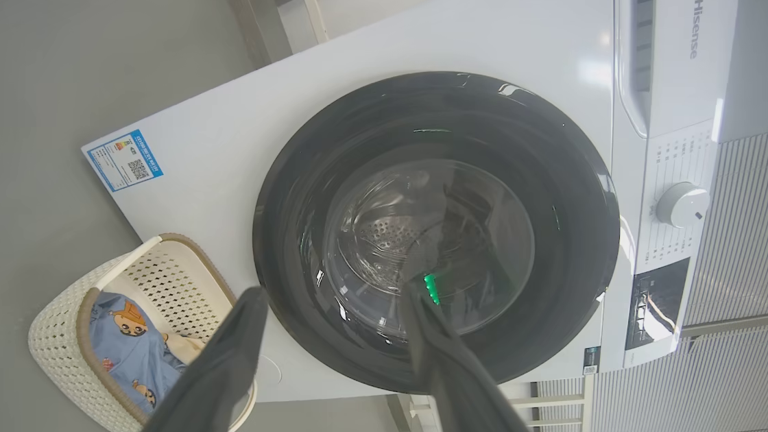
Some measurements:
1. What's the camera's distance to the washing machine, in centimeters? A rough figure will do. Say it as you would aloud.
thirty-nine centimetres
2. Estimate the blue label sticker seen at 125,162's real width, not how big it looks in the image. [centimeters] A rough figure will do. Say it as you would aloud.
six centimetres
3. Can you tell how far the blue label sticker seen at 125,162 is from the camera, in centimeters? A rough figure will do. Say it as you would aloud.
forty-seven centimetres
